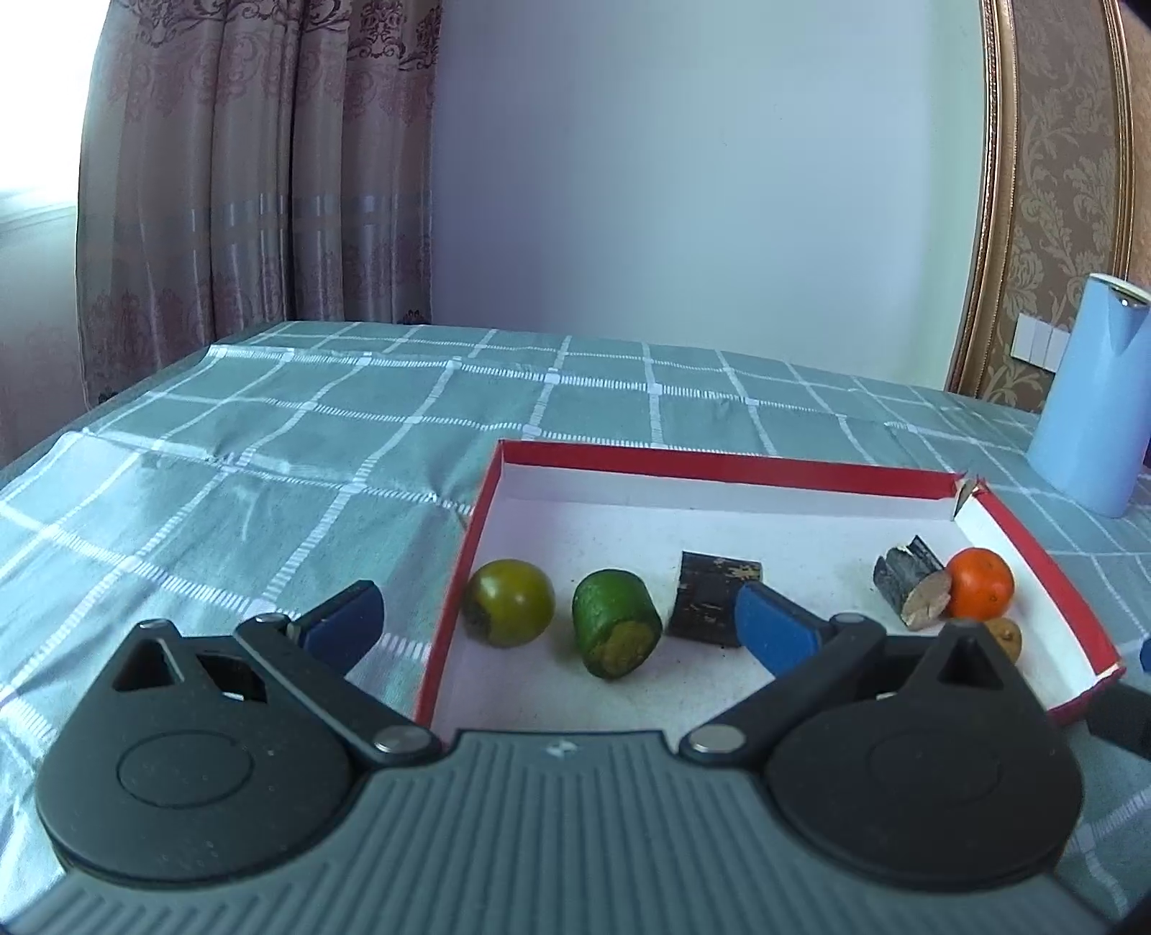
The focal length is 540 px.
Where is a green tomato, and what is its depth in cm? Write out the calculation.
Position in the image: (509, 598)
Opposite edges: (468, 583), (548, 623)
Apparent size = sqrt((548 - 468)^2 + (623 - 583)^2) = 89 px
Real size: about 3.3 cm
Depth = focal length * real size / apparent size = 540 * 3.3 / 89 = 20.0 cm
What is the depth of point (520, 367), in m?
0.484
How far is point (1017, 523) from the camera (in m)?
0.244
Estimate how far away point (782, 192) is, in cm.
93.2
